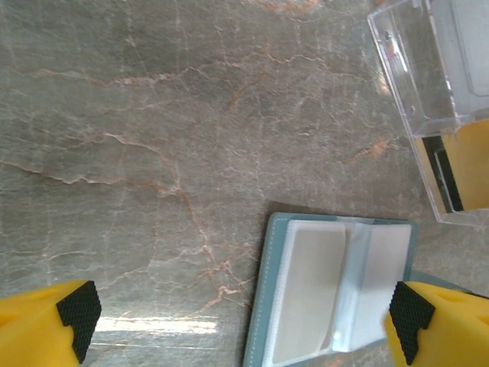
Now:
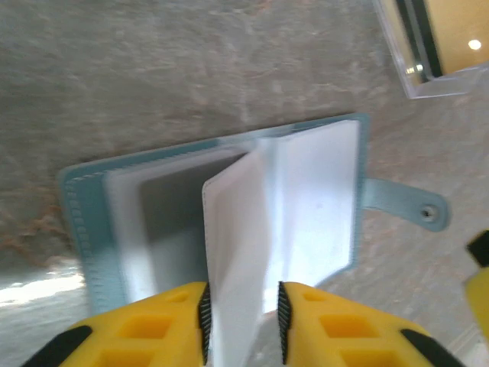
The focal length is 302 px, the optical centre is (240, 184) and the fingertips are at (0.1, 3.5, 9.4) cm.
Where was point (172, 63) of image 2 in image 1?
[302, 186]
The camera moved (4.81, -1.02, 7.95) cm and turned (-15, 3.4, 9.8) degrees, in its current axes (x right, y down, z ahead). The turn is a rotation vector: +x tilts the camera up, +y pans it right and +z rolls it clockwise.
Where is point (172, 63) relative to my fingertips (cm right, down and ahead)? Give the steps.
Same point in image 1: (302, 186)
Lens distortion: small
Corrected for the turn = (302, 186) rotated by (15, -3.4, -9.8) degrees = (278, 96)
Shift in x = 278 - 172 = 106 px
Pixels from centre = 278 - 240 = 38 px
Depth = (focal length × move right - pixels from centre × move ahead) / shift = (302 × 4.81 - 38 × 7.95) / 106 = (1452.62 - 302.1) / 106 = 1150.52 / 106 = 10.9 cm
Right of the camera = (x - centre x) × depth / focal length = (172 - 240) × 10.9 / 302 = -2.5 cm
Down from the camera = (y - centre y) × depth / focal length = (63 - 184) × 10.9 / 302 = -4.4 cm
From the fingertips = (right, down, depth) - fingertips = (-2.5, -4.4, 10.9) - (0.1, 3.5, 9.4) = (-2.6, -7.9, 1.5) cm
Between the fingers? no
